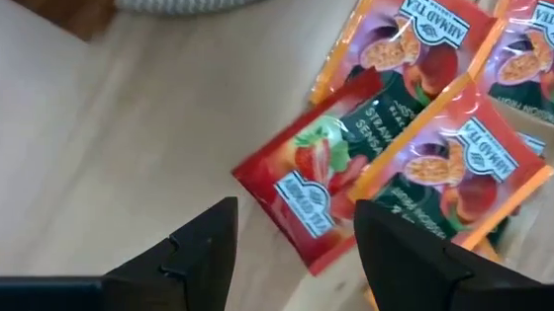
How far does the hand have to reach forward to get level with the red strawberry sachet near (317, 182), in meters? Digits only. 0.034
